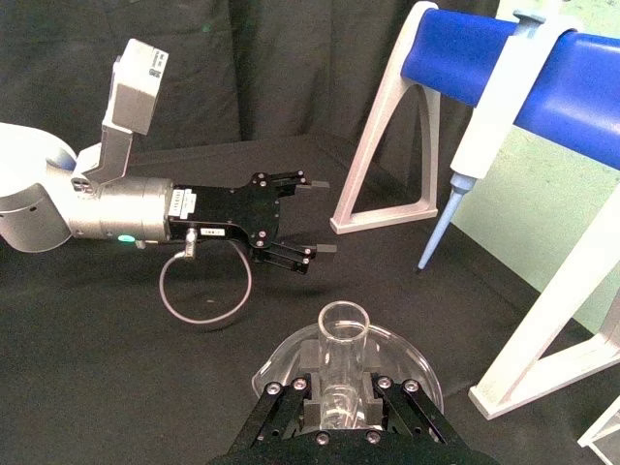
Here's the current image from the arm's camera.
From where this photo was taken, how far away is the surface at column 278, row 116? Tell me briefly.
Somewhere near 773 mm.
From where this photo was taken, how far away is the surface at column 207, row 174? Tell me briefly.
Somewhere near 654 mm.
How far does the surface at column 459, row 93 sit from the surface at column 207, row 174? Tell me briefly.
About 438 mm apart.
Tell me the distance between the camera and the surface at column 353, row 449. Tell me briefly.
Maybe 98 mm.
